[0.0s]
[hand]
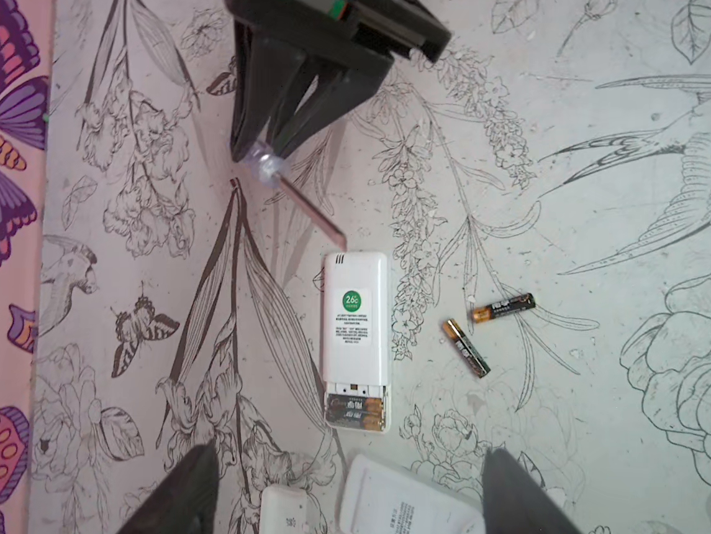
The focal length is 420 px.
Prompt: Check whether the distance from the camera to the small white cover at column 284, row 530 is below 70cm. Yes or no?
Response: Yes.

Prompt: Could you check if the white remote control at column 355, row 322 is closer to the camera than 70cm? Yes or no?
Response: Yes.

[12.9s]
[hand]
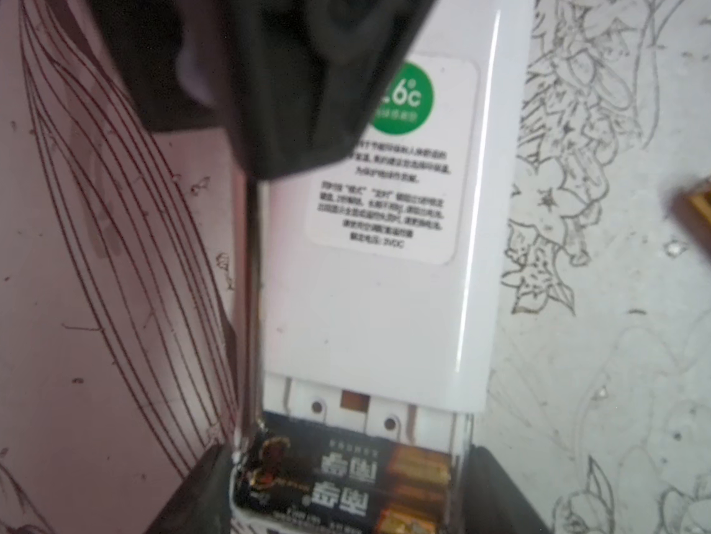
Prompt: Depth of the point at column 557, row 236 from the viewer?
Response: The point at column 557, row 236 sits about 10.3cm away.

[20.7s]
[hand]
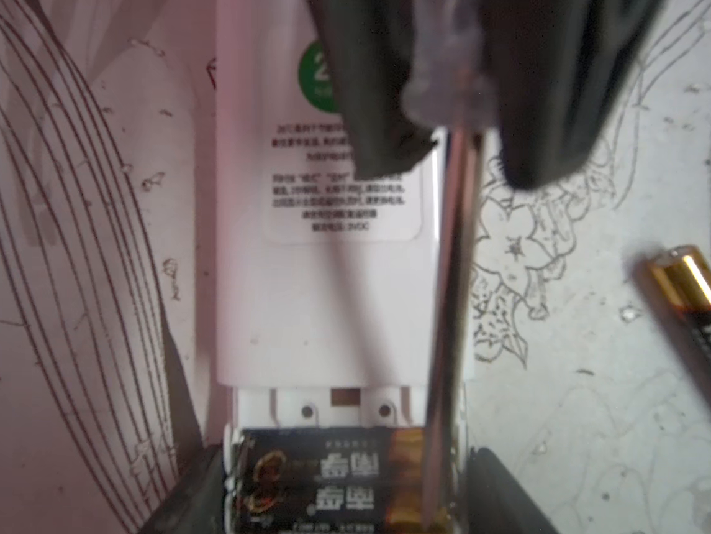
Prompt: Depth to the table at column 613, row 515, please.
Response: Maybe 10.2cm.

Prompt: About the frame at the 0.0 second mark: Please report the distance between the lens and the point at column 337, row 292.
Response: That's 33.9cm.

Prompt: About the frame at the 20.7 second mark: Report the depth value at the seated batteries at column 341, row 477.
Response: I'd say 8.6cm.

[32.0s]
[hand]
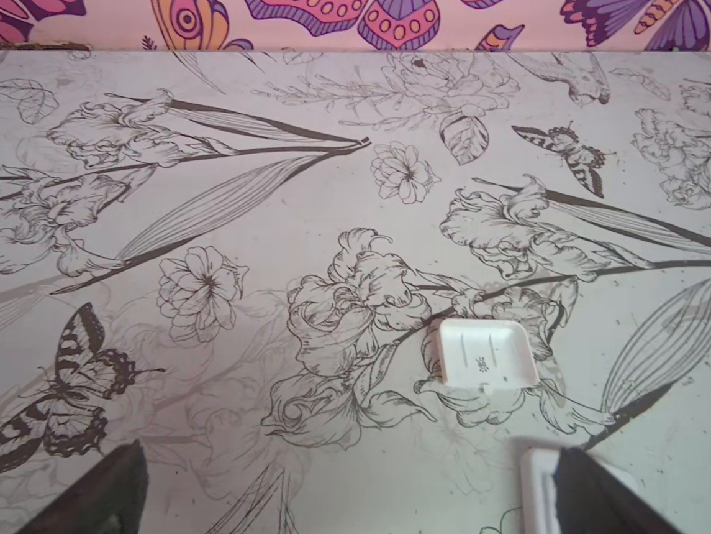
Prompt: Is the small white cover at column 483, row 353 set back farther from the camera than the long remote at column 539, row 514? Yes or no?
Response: Yes.

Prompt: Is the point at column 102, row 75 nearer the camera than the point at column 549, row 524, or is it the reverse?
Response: The point at column 549, row 524 is closer.

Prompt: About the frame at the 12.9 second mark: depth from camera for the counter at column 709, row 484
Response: Somewhere near 9.7cm.

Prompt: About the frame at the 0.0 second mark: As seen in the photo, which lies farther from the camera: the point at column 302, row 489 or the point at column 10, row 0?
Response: The point at column 10, row 0.

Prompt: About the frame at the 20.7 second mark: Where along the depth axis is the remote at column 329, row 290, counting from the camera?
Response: It's roughly 8.3cm from the lens.

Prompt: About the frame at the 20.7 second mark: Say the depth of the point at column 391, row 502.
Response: It's roughly 8.6cm from the lens.

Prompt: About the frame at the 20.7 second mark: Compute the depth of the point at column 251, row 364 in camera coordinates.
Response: 8.4cm.

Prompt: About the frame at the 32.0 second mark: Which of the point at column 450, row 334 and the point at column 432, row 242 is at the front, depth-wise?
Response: The nearer one is the point at column 450, row 334.

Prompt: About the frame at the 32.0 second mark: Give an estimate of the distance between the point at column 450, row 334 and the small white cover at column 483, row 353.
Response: Approximately 2.3cm.

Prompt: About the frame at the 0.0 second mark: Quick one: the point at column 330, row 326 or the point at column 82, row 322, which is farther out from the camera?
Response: The point at column 82, row 322.

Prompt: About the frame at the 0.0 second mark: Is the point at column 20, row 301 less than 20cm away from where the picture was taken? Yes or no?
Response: No.

